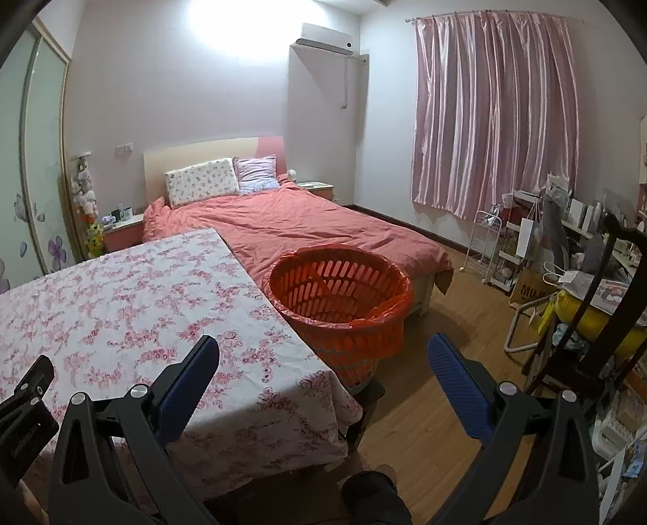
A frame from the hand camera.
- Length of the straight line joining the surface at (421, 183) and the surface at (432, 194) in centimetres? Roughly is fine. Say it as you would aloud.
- Seventeen centimetres
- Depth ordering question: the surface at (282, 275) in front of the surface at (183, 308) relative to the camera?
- No
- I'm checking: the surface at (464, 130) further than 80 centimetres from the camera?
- Yes
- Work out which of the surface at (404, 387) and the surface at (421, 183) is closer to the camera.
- The surface at (404, 387)
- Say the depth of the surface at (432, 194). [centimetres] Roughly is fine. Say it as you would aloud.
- Two hundred forty-five centimetres
